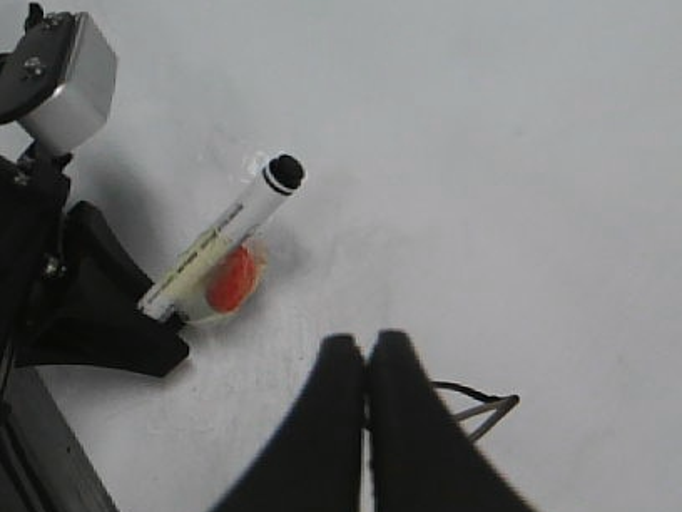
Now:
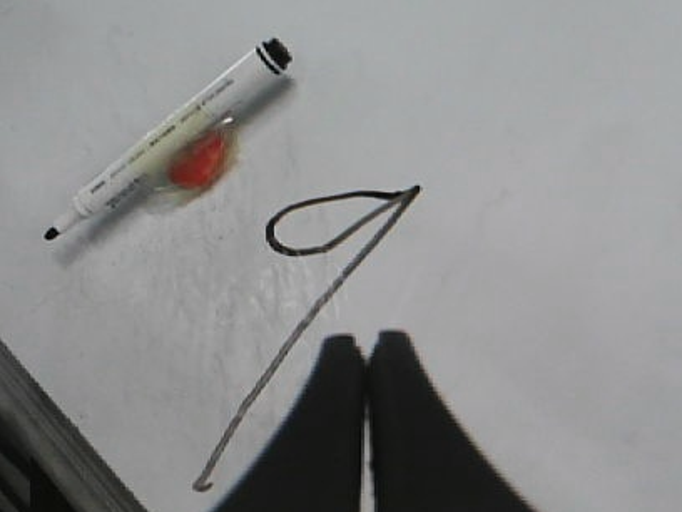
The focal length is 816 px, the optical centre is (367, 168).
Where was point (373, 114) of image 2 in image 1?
[477, 301]
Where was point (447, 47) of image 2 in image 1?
[563, 248]
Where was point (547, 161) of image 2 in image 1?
[657, 408]
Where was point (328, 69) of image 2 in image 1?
[435, 237]
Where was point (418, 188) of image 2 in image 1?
[516, 398]
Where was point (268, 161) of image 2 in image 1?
[362, 322]
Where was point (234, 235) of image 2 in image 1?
hidden
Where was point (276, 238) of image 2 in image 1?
hidden
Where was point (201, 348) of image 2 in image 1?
hidden
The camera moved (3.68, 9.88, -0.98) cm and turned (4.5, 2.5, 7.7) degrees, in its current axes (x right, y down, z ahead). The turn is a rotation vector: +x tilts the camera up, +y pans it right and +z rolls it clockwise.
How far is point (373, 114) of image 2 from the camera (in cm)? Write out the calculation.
Same point in image 1: (477, 301)
Lens distortion: small
Corrected for the turn = (477, 301) rotated by (-4.5, -2.5, -7.7) degrees = (464, 353)
Shift in y = 353 - 114 = 239 px
Pixels from centre = 353 - 168 = 185 px
Depth = (focal length * move down - pixels from centre * move ahead) / shift = (816 * 9.88 - 185 * (-0.98)) / 239 = (8062.08 - (-181.3)) / 239 = 8243.38 / 239 = 34.5 cm
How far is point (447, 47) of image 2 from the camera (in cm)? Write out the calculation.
Same point in image 1: (563, 248)
Lens distortion: small
Corrected for the turn = (563, 248) rotated by (-4.5, -2.5, -7.7) degrees = (541, 287)
Shift in y = 287 - 47 = 240 px
Pixels from centre = 287 - 168 = 119 px
Depth = (focal length * move down - pixels from centre * move ahead) / shift = (816 * 9.88 - 119 * (-0.98)) / 240 = (8062.08 - (-116.62)) / 240 = 8178.7 / 240 = 34.1 cm
